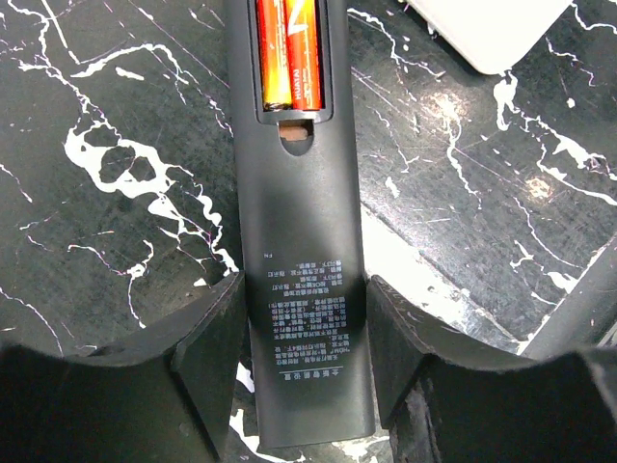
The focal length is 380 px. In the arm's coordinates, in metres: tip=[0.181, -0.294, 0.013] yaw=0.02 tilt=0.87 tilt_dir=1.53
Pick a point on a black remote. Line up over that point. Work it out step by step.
Black remote: pixel (299, 222)
Going straight down, the gripper lands at: (305, 283)
Gap right in the picture ≈ -0.004 m
Gap up in the picture ≈ 0.024 m
Picture right, in the arm's axes = (cos(yaw), sin(yaw)) = (cos(0.02), sin(0.02)) = (1.000, 0.020)
Picture up, in the arm's axes = (-sin(yaw), cos(yaw)) = (-0.020, 1.000)
Move = gap right * picture right + gap up * picture up = -0.004 * (1.000, 0.020) + 0.024 * (-0.020, 1.000) = (-0.004, 0.024) m
Goal = tip + move = (0.181, -0.294) + (-0.004, 0.024) = (0.177, -0.270) m
Distance to move = sqrt((-0.004)^2 + 0.024^2) = 0.024 m
Lined up already (within 0.02 m)? 0.024 >= 0.02, so no
